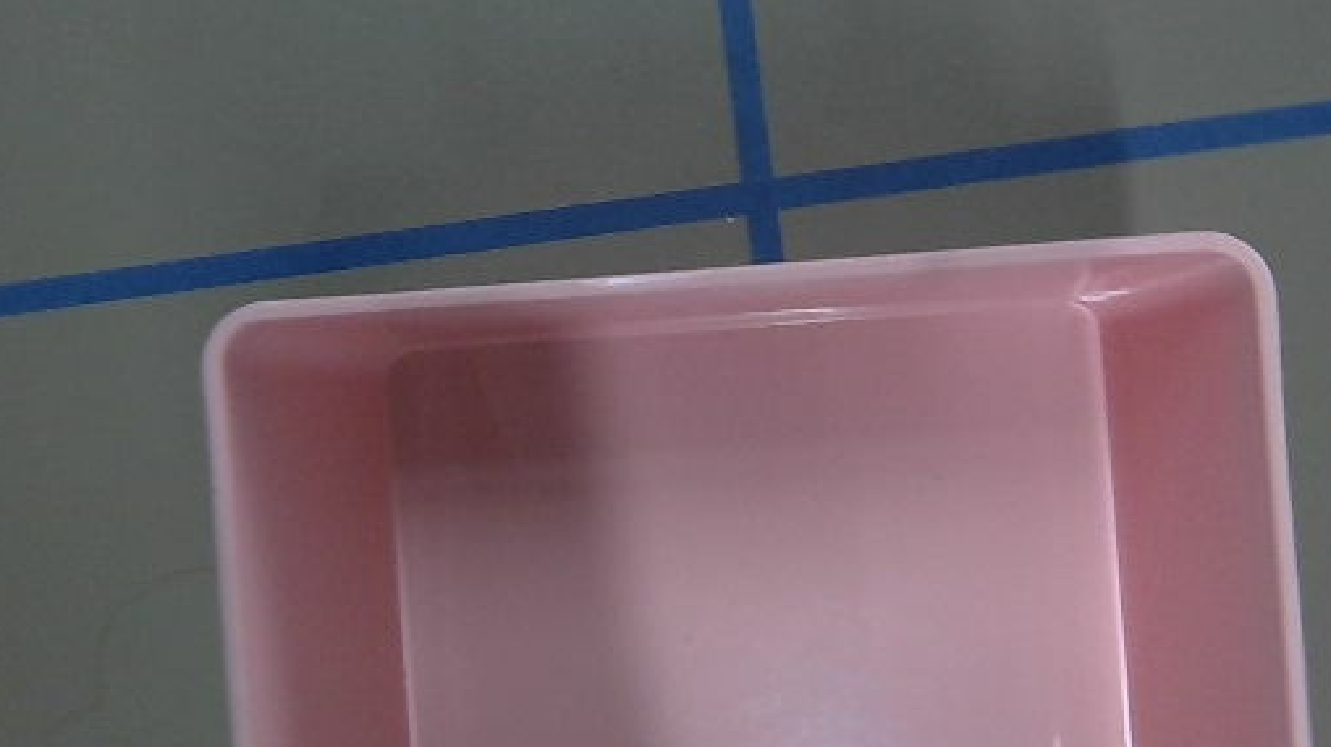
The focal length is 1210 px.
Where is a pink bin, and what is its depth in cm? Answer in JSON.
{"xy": [810, 622], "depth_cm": 37.5}
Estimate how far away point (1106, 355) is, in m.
0.365
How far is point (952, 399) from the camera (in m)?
0.372
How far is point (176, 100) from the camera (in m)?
0.386
